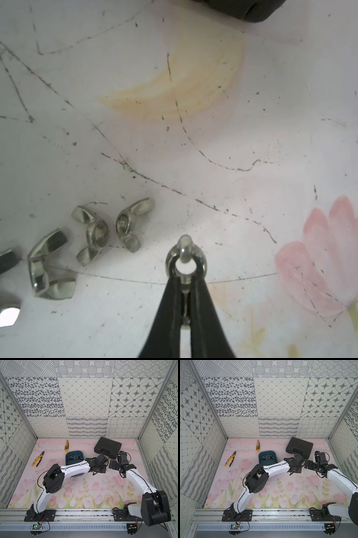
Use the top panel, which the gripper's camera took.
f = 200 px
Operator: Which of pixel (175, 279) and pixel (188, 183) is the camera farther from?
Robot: pixel (188, 183)
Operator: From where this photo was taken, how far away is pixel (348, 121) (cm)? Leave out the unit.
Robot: 18.6
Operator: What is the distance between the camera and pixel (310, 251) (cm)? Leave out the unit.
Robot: 17.6
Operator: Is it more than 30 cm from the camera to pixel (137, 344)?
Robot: no
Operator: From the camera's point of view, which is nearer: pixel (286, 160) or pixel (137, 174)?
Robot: pixel (137, 174)
